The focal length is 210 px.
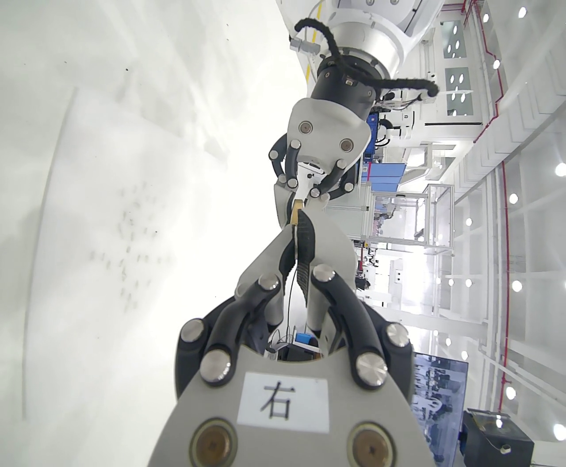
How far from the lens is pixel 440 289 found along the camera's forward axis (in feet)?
17.812

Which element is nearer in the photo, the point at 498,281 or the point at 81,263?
the point at 81,263

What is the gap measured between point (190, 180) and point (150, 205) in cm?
7.1

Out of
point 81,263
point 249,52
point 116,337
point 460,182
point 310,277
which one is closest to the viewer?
point 310,277

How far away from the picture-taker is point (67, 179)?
6.77 inches

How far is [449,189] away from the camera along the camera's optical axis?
343.5 centimetres

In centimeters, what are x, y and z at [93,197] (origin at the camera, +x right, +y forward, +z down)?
(-18.3, 19.2, -2.4)

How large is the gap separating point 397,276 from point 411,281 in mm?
362

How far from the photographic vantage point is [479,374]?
159.42 inches

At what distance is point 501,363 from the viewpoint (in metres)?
3.630

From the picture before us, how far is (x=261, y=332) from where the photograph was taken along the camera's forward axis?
0.269 ft

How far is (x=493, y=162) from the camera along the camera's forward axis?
470.9 centimetres

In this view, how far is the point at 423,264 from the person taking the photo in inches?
222.09

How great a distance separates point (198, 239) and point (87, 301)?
0.498 ft

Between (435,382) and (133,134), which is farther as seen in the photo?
(435,382)

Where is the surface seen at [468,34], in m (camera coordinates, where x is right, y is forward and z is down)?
(4.915, 4.974, -5.011)

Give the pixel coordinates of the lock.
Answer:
(297, 209)

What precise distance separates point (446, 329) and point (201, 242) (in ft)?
20.760
